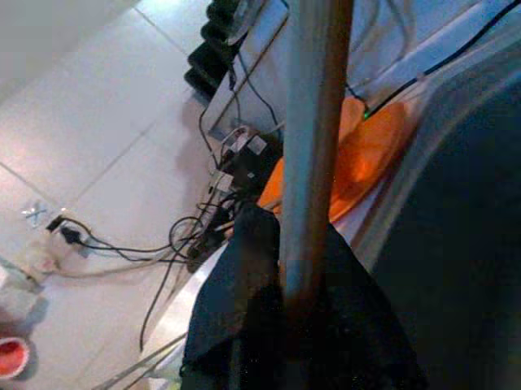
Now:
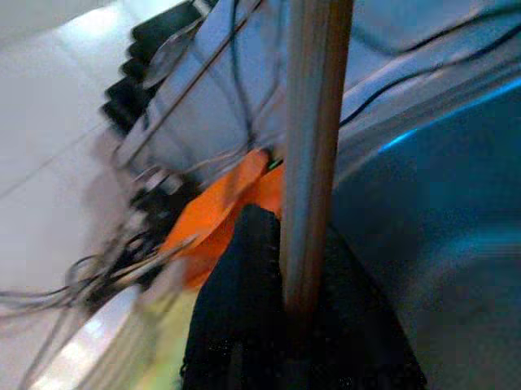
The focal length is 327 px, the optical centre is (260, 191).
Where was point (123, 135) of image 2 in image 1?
[207, 100]
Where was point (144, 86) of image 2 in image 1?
[228, 43]
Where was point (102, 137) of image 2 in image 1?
[188, 104]
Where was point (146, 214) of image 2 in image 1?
[232, 177]
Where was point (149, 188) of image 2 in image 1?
[236, 150]
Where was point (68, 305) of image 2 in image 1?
[173, 259]
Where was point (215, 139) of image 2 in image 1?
hidden
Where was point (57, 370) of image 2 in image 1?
[174, 313]
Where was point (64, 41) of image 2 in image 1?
[148, 13]
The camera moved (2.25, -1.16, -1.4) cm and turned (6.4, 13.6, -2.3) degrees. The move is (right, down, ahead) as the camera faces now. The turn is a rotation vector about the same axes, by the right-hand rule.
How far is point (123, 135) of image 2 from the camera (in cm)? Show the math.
In image 1: (207, 100)
Lens distortion: small
Without the rotation = (207, 100) rotated by (-6.4, -13.6, 2.3) degrees = (128, 130)
Parallax in x = 128 - 123 = 5 px, too small to triangulate
Depth by eye ≈ 86.0 cm
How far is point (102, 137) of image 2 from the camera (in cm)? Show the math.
In image 1: (188, 104)
Lens distortion: small
Without the rotation = (188, 104) rotated by (-6.4, -13.6, 2.3) degrees = (107, 132)
Parallax in x = 107 - 102 = 5 px, too small to triangulate
Depth by eye ≈ 88.0 cm
